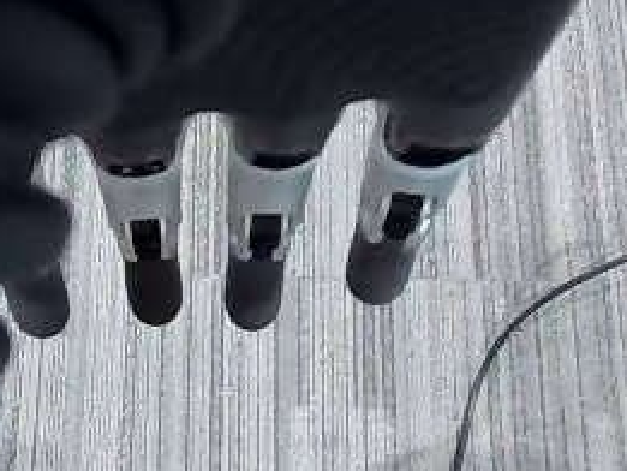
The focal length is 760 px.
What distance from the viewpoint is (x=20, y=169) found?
7.2 centimetres

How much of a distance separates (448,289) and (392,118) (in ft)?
1.94

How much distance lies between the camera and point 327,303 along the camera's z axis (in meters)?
0.68

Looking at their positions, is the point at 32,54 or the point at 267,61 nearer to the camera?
the point at 32,54

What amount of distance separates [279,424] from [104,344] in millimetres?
166

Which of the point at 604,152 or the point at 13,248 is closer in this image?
the point at 13,248

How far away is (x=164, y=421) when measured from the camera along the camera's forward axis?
24.52 inches

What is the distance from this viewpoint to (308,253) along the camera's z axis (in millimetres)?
694

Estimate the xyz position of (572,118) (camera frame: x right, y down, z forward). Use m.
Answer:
(0.220, -0.096, 0.778)

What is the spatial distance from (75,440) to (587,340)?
440 millimetres

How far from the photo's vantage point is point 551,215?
0.74 m

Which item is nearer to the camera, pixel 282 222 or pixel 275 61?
pixel 275 61

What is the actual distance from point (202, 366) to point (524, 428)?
269 mm

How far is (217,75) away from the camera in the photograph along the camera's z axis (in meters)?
0.10

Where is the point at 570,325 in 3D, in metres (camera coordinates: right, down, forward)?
(0.212, 0.081, 0.709)

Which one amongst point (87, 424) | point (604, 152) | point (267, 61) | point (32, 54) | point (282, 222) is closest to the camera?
point (32, 54)

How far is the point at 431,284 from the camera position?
2.310 feet

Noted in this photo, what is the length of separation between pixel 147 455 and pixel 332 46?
0.57 m

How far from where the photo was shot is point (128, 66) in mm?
79

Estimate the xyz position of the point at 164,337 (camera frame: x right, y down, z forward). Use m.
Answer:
(-0.126, 0.086, 0.647)

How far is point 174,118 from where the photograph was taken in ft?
0.37

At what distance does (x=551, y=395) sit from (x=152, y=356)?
1.093ft

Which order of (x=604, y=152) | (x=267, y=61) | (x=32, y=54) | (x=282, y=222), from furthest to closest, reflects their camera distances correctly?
(x=604, y=152) → (x=282, y=222) → (x=267, y=61) → (x=32, y=54)
